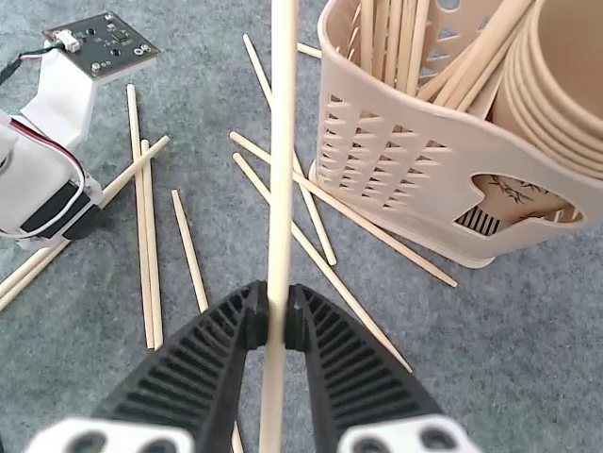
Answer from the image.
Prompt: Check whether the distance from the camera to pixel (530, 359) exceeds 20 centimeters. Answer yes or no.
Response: Yes.

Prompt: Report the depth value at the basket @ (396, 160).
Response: Approximately 20.8 centimeters.

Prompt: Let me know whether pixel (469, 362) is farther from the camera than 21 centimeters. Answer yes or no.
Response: Yes.

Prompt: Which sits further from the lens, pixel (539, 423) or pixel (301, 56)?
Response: Pixel (301, 56).

